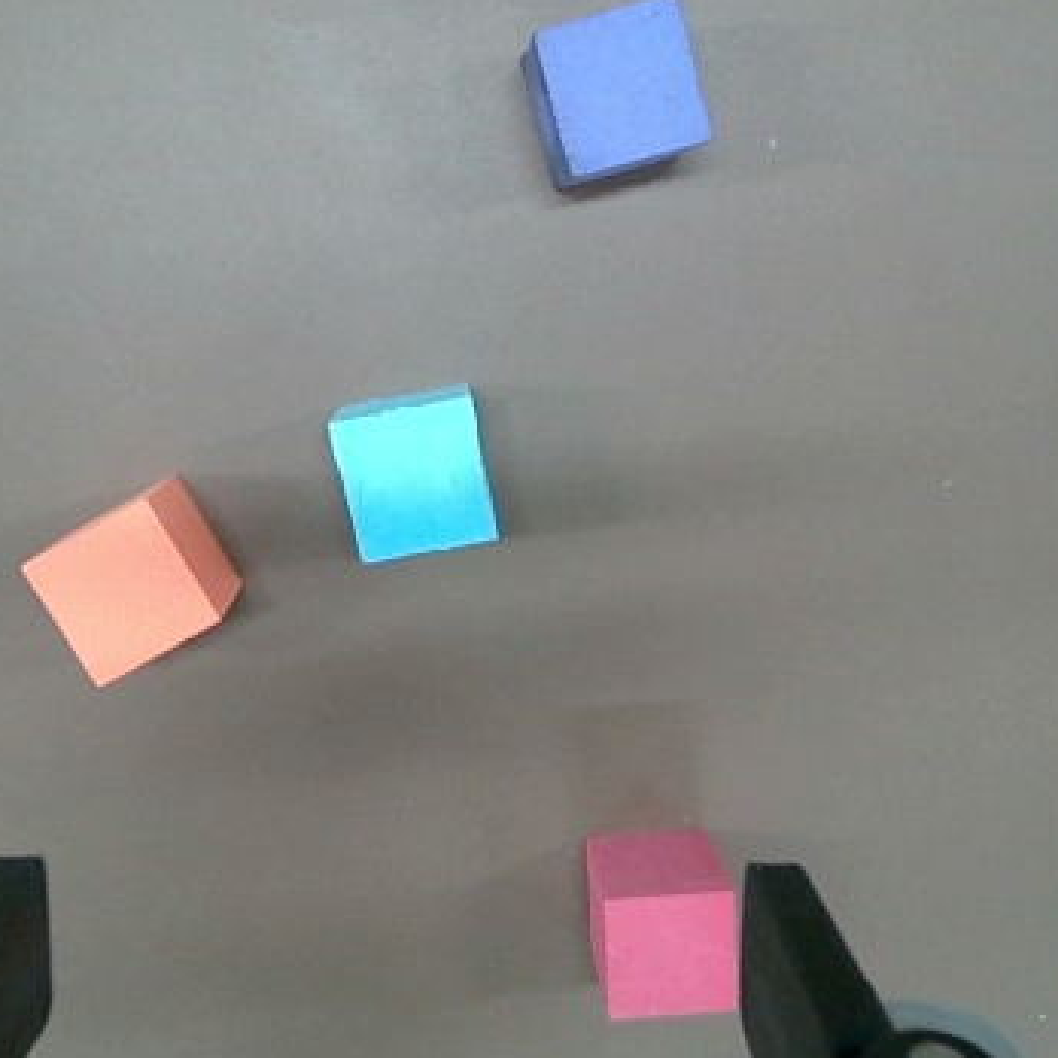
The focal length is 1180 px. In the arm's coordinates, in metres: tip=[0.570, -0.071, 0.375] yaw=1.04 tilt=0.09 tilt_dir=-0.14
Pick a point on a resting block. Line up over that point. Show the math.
Resting block: at (138, 582)
Spot straight below the gripper: (421, 463)
Error right in the image ≈ -0.117 m
Error up in the image ≈ -0.046 m
Image right, in the arm's axes = (cos(yaw), sin(yaw)) = (cos(1.04), sin(1.04)) = (0.506, 0.862)
Image up, in the arm's axes = (-sin(yaw), cos(yaw)) = (-0.862, 0.506)
Move = error right × image right + error up × image up = -0.117 × (0.506, 0.862) + (-0.046) × (-0.862, 0.506) = (-0.020, -0.124) m
New position = tip + move = (0.570, -0.071) + (-0.020, -0.124) = (0.550, -0.195) m
Distance to move = √((-0.020)² + (-0.124)²) = 0.126 m
Already lined up (within 0.02 m)? 0.126 ≥ 0.02, so no
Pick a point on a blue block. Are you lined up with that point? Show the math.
Blue block: at (609, 80)
Spot straight below the gripper: (421, 463)
Error right in the image ≈ 0.079 m
Error up in the image ≈ 0.150 m
Image right, in the arm's axes = (cos(yaw), sin(yaw)) = (cos(1.04), sin(1.04)) = (0.506, 0.862)
Image up, in the arm's axes = (-sin(yaw), cos(yaw)) = (-0.862, 0.506)
Move = error right × image right + error up × image up = 0.079 × (0.506, 0.862) + 0.150 × (-0.862, 0.506) = (-0.089, 0.144) m
New position = tip + move = (0.570, -0.071) + (-0.089, 0.144) = (0.481, 0.073) m
Distance to move = √((-0.089)² + 0.144²) = 0.169 m
Lined up (within 0.02 m)? 0.169 ≥ 0.02, so no
